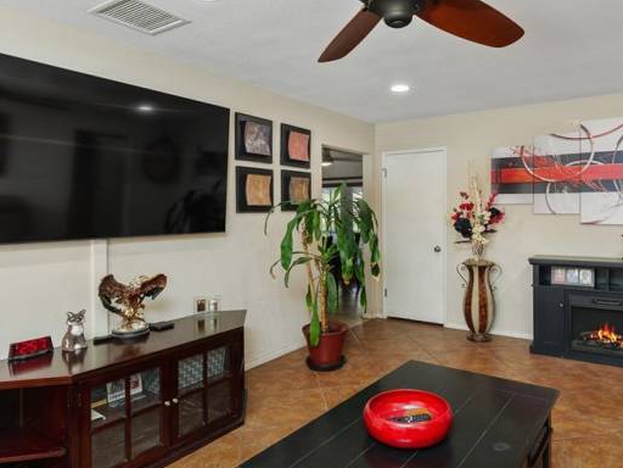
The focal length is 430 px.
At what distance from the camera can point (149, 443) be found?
8.36 ft

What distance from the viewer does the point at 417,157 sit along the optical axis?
203 inches

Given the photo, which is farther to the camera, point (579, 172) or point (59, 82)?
point (579, 172)

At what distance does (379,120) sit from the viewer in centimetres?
522

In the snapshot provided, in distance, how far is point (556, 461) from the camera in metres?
2.31

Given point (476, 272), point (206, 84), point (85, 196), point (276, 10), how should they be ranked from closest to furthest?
point (276, 10) < point (85, 196) < point (206, 84) < point (476, 272)

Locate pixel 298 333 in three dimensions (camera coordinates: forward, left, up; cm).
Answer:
(444, 10, -97)

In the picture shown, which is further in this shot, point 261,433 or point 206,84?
point 206,84

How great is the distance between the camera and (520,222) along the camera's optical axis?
14.4 ft

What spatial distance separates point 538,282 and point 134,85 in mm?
3774

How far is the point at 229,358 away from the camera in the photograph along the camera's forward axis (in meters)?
2.93

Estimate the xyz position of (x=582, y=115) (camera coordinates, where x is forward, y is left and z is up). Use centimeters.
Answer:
(394, -270, 118)

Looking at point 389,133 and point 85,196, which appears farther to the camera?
point 389,133

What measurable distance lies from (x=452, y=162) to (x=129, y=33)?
3.47 metres

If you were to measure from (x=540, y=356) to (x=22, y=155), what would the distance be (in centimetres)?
423

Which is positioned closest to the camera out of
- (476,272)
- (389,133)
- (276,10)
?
(276,10)

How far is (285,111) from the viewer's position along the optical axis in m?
4.17

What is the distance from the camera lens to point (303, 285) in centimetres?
446

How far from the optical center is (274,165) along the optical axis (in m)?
4.10

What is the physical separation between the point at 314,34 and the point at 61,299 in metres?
2.18

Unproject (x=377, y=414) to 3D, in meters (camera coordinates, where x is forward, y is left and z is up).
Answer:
(1.76, -0.27, -0.71)

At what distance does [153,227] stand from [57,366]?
1053mm

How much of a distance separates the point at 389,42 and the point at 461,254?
289 cm
